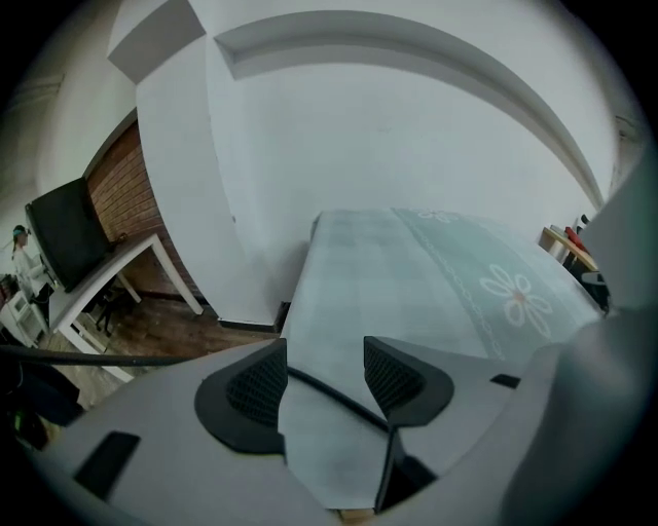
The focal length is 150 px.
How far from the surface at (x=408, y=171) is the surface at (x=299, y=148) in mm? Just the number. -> 487
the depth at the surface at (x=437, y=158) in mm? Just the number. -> 550
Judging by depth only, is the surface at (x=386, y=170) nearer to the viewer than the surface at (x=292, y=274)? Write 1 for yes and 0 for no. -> 1
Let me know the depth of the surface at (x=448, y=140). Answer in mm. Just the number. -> 494
